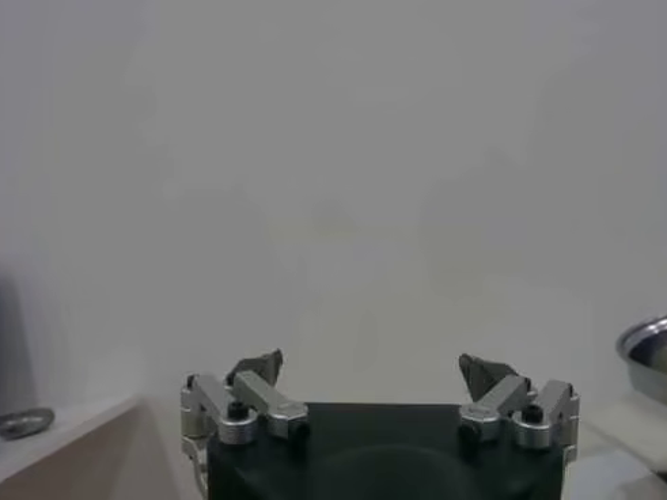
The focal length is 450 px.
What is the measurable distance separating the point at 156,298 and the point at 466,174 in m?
0.492

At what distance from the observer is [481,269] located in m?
0.624

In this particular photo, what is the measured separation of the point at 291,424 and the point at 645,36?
719 mm

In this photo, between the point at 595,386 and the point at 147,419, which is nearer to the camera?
the point at 595,386

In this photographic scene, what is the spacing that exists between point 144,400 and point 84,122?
16.98 inches

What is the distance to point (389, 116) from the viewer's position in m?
0.641

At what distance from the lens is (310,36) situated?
655 mm

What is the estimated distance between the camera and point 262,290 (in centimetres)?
66.4

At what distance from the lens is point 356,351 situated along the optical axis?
64.6 centimetres

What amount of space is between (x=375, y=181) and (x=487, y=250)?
186 mm

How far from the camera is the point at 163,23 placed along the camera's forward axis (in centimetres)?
68.2

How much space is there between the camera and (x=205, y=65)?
0.675 m

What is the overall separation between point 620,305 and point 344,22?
0.561 meters

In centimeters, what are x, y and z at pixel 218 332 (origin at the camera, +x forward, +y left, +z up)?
(67.2, 17.1, -12.2)

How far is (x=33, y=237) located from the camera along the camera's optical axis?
2.326 feet

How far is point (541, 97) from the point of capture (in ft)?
2.006

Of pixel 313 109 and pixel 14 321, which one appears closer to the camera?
pixel 313 109

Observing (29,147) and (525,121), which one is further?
(29,147)

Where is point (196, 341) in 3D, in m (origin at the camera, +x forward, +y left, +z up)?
(0.676, 0.204, -0.137)

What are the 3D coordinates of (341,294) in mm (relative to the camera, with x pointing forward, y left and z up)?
(649, -13, -64)

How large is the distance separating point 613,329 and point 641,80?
0.346 m
